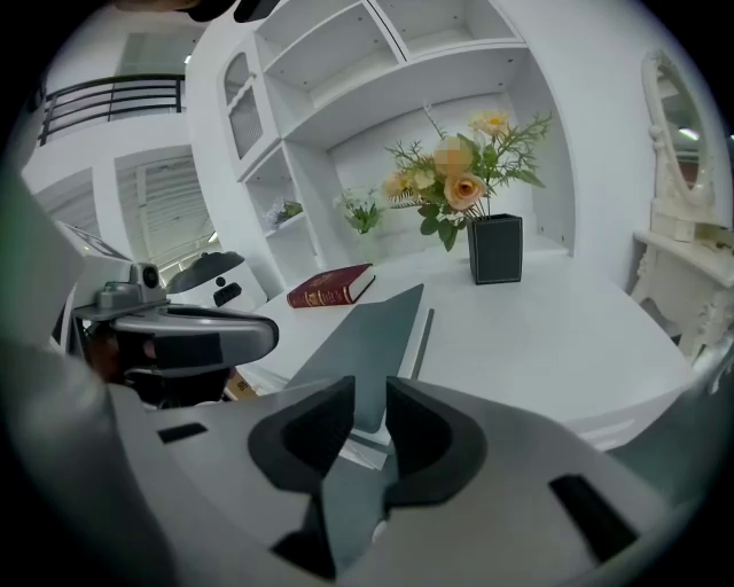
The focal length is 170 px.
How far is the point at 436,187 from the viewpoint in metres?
0.190

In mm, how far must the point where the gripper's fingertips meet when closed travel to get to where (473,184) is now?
202

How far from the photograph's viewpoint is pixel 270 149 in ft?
1.399

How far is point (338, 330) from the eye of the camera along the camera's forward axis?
29.3 cm

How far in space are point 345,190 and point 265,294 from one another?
89.4 centimetres

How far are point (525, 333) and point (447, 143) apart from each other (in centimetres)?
24.2

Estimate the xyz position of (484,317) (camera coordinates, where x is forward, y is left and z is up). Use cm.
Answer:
(22.5, -16.8, -3.8)

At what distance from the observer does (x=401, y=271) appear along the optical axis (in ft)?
1.628

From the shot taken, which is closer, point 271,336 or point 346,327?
point 271,336

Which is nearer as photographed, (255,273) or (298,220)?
(298,220)

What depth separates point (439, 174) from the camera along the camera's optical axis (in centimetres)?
16.5

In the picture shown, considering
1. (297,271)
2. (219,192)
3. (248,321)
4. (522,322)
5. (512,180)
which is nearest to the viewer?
(248,321)

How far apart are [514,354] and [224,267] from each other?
1.181 meters

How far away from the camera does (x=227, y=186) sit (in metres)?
0.937

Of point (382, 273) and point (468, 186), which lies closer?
point (468, 186)

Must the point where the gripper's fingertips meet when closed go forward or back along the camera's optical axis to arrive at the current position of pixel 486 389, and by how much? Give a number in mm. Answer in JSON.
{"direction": "forward", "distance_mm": 29}

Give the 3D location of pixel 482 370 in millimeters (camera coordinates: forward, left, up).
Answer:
(155, -119, -84)

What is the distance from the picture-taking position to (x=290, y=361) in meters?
0.266

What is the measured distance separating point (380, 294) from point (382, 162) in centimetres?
50.8

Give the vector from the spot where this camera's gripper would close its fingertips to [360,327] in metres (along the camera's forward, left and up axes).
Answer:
(0.171, 0.008, -0.006)

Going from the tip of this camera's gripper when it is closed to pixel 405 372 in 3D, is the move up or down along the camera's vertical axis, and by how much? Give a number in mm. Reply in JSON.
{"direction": "down", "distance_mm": 36}

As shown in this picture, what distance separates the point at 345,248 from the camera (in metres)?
0.664

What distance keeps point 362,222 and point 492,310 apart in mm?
461

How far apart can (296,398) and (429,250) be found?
621 mm

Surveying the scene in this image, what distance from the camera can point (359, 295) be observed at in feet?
1.403

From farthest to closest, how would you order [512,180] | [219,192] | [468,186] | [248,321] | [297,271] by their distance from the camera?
[219,192] > [297,271] > [512,180] > [468,186] > [248,321]

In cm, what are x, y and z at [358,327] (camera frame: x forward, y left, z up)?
(28.0, 1.9, -5.9)
